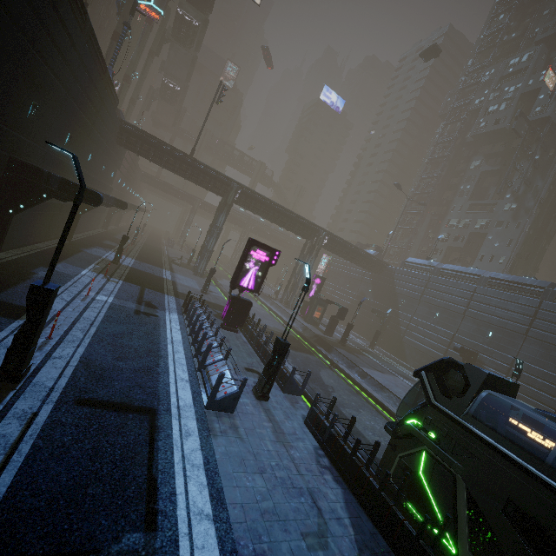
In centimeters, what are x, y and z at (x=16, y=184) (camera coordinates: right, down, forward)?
(-1148, -411, 1223)

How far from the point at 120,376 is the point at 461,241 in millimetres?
57426

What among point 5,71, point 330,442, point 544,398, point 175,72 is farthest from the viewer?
point 175,72

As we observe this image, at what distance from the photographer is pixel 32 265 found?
14.8 m

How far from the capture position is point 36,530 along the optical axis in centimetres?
423

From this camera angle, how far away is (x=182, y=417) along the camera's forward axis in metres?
8.09

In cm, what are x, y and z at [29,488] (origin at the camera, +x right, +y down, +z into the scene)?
(-422, 359, 473)

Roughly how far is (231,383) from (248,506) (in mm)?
3475

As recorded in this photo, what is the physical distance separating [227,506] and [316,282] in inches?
1254

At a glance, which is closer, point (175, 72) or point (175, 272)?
point (175, 272)

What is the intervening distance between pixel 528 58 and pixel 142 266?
70924 mm

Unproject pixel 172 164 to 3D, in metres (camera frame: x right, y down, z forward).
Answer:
(-11.40, -12.25, 30.03)

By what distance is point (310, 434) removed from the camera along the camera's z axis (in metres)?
10.0

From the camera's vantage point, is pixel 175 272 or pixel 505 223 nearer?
pixel 175 272

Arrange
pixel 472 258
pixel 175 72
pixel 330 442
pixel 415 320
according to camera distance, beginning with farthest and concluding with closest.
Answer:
pixel 175 72 > pixel 472 258 > pixel 415 320 > pixel 330 442

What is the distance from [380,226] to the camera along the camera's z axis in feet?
259

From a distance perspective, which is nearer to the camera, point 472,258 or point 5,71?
point 5,71

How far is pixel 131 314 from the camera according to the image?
45.4 feet

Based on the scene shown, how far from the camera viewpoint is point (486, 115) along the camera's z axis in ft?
169

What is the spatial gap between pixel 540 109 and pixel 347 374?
54063 mm

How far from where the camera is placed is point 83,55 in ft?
48.9

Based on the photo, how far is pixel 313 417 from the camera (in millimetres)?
10359

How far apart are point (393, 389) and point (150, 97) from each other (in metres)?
73.4
